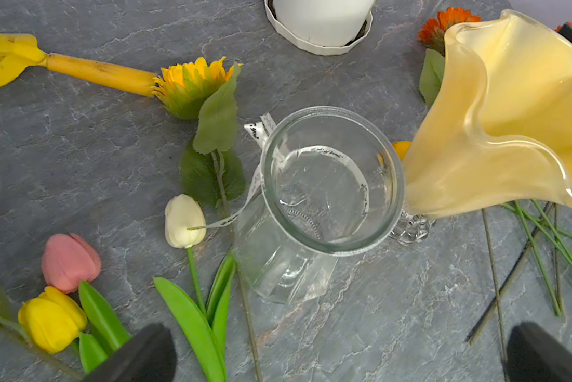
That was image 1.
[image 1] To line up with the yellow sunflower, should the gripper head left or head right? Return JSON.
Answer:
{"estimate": "left"}
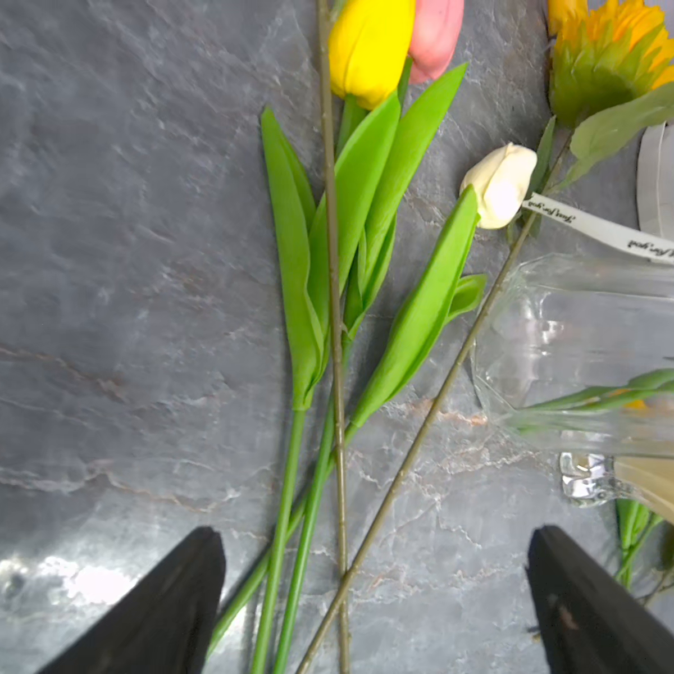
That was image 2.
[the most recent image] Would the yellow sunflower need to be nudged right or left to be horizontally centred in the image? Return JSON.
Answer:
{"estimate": "left"}
